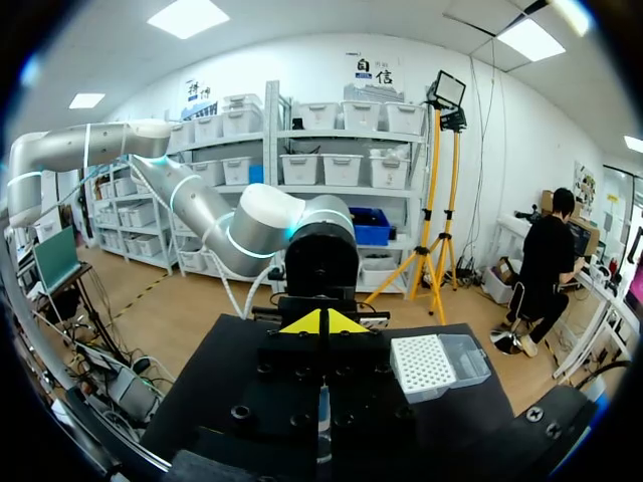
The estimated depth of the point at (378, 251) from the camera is 2.03 m.
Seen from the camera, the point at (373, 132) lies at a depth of 1.33 m.
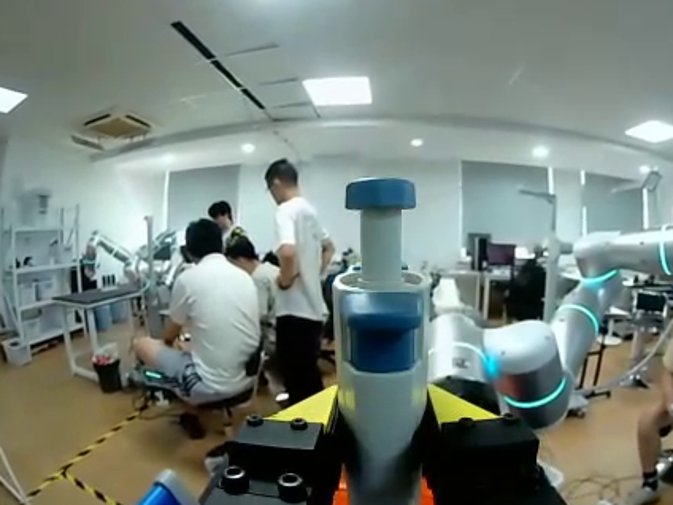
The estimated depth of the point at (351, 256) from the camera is 4.24 m.
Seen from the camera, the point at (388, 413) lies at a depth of 0.08 m.
